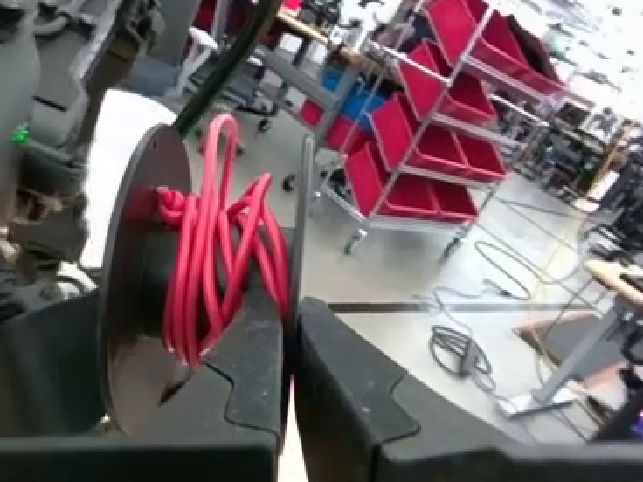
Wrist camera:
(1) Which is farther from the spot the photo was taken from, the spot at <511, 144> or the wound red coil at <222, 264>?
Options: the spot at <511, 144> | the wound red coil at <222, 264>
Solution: the spot at <511, 144>
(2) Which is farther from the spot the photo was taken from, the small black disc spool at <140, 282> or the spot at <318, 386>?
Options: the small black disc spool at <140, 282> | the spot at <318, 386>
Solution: the small black disc spool at <140, 282>
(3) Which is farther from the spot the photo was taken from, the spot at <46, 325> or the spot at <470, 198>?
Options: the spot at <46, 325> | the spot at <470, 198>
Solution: the spot at <470, 198>
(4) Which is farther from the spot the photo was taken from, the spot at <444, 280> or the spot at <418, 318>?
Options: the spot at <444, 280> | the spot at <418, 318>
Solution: the spot at <444, 280>
